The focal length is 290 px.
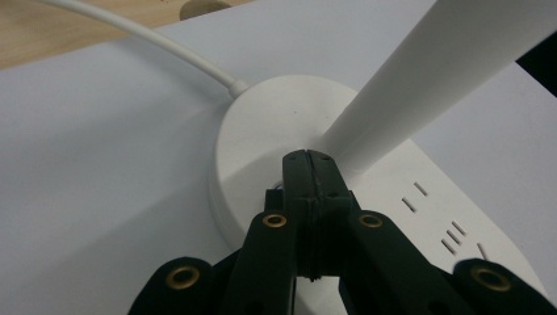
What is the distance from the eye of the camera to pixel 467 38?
61 millimetres

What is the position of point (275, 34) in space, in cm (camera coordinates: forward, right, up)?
(19.9, -0.2, 8.6)

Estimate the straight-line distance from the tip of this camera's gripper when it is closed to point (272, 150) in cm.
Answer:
1.7

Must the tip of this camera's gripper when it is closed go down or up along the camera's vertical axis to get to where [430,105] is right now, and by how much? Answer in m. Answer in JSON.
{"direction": "up", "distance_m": 0.021}

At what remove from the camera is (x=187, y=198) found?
129 millimetres

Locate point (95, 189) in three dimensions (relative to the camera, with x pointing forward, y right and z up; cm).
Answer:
(11.9, -7.7, -1.3)

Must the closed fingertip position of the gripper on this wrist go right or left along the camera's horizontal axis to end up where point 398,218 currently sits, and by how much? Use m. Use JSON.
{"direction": "right", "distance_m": 0.042}

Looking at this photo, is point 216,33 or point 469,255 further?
point 216,33

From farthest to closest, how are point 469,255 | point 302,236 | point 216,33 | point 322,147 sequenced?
point 216,33, point 469,255, point 322,147, point 302,236

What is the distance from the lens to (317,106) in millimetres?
137

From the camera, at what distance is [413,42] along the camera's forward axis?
71 millimetres

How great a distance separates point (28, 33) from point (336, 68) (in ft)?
0.628

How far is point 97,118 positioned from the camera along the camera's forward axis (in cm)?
13.3

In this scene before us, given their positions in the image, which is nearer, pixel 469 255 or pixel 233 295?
pixel 233 295

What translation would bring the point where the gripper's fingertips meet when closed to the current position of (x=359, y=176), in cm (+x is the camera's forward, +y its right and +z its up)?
(0.9, 2.5, -0.1)

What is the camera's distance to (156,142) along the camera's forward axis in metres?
0.136

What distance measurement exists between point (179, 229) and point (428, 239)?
0.108m

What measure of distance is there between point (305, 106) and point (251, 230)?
8.2 centimetres

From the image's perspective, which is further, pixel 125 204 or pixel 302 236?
pixel 125 204

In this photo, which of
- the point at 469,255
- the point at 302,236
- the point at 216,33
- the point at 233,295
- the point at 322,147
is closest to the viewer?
the point at 233,295

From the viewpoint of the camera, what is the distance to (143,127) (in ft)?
0.452

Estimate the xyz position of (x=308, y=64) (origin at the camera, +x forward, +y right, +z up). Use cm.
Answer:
(19.6, 2.0, 6.4)

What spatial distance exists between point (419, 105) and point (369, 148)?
0.019 m

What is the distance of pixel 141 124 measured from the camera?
0.453 feet

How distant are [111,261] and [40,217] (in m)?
0.032

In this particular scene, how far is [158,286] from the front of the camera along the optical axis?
53 millimetres

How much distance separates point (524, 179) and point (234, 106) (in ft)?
0.739
